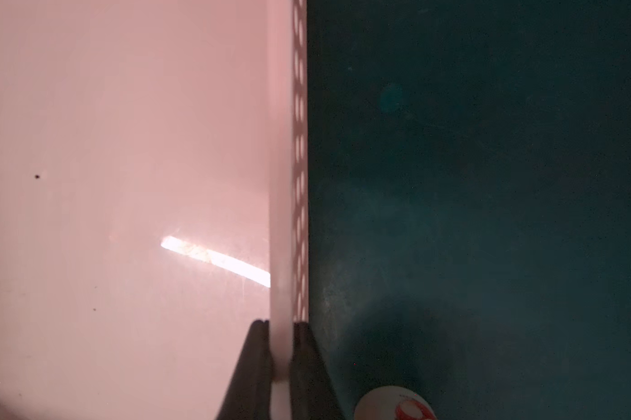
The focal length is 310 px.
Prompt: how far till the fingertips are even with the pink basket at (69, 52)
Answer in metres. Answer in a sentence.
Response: The fingertips would draw level with the pink basket at (69, 52) after a forward move of 0.119 m.

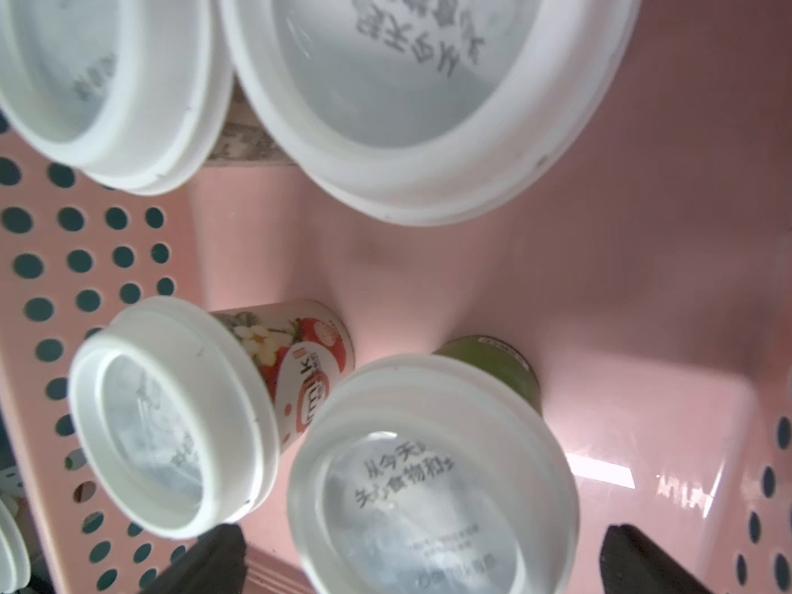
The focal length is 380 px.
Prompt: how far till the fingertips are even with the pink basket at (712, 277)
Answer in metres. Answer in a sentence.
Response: The fingertips would draw level with the pink basket at (712, 277) after a forward move of 0.049 m.

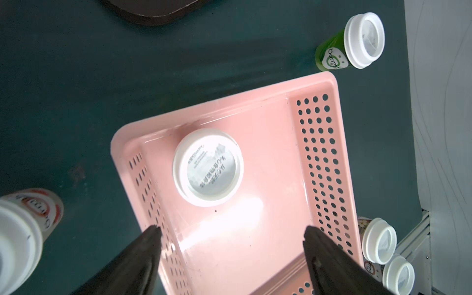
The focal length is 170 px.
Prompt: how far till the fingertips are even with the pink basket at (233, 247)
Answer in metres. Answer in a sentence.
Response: The fingertips would draw level with the pink basket at (233, 247) after a forward move of 0.096 m.

